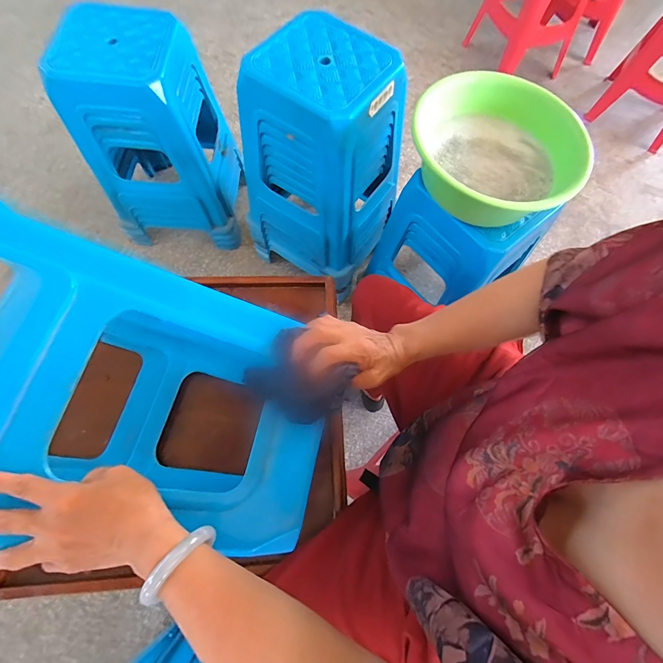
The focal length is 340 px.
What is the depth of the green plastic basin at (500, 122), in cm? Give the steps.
Opposite edges: (416, 148), (594, 149)
Physical size ~ 35.1 cm
Size in pixels = sqrt((594 - 416)**2 + (149 - 148)**2) = 178 px
Distance = focal length * physical size / size in pixels = 340 * 35.1 / 178 = 67.0 cm
